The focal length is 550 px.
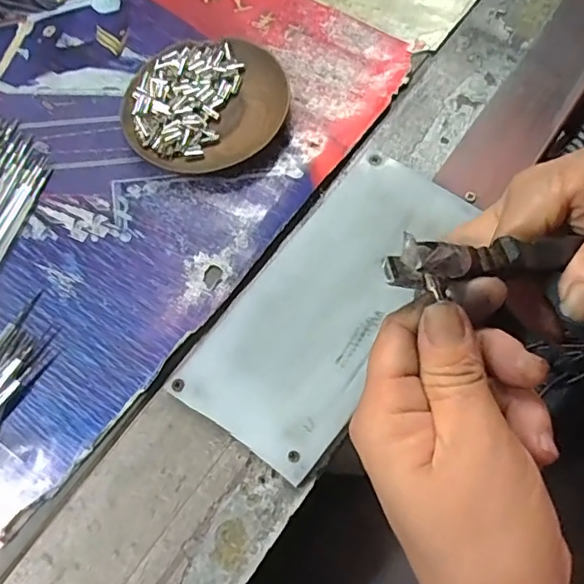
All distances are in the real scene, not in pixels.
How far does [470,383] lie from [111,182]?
283 millimetres

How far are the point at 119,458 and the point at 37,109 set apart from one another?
0.868 ft

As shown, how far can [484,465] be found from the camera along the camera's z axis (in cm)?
17.8

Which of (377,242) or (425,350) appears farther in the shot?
(377,242)

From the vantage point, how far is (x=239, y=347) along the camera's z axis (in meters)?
0.320

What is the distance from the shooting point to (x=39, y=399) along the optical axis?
1.059 feet

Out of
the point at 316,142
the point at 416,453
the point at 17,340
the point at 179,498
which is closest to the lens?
the point at 416,453

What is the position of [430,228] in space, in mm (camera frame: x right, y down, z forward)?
(87, -40, 339)

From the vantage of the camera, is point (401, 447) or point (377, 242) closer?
point (401, 447)

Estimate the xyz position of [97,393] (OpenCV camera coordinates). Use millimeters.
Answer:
(-114, 59, 321)

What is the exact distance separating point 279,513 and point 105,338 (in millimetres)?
145

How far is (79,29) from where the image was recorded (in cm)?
42.9

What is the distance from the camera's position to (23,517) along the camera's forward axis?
295 millimetres

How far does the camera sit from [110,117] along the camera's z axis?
39.5 cm

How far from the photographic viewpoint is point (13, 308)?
348mm

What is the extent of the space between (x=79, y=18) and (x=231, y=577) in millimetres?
417

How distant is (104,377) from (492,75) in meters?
0.332

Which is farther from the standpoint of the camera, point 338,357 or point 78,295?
point 78,295

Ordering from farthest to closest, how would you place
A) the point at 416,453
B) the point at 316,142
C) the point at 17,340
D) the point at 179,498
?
the point at 316,142 → the point at 17,340 → the point at 179,498 → the point at 416,453

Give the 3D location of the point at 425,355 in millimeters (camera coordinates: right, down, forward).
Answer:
(49, 24, 203)

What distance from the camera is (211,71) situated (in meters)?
0.391

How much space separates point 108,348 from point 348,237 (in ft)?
0.533

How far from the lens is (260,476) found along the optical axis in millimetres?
299
